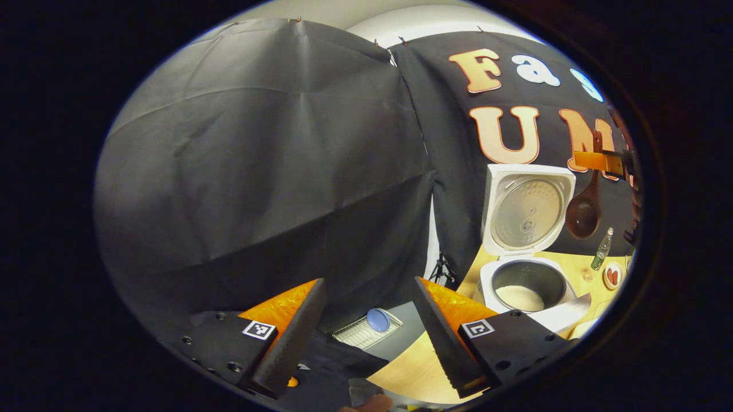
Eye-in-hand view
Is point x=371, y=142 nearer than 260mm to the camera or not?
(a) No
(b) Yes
a
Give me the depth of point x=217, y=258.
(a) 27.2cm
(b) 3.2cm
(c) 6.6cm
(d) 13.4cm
a
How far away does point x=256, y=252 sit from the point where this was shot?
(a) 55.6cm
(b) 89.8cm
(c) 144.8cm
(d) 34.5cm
d
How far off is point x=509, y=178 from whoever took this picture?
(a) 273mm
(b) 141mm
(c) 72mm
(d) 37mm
a
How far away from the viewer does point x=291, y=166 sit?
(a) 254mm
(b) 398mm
b
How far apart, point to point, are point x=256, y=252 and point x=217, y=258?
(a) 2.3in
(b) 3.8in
b
